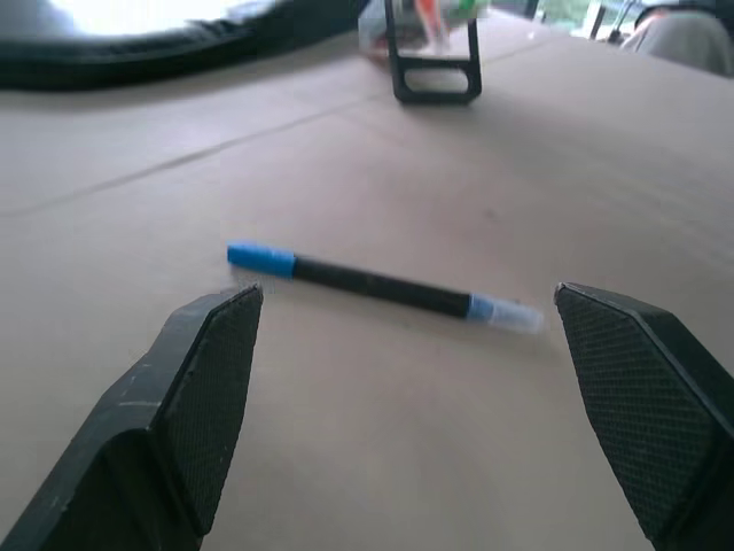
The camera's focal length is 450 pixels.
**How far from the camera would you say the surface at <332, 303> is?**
18.8 cm

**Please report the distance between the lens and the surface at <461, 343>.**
18.0 cm

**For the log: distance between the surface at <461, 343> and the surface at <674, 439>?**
11.7 cm

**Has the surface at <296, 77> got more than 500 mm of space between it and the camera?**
no

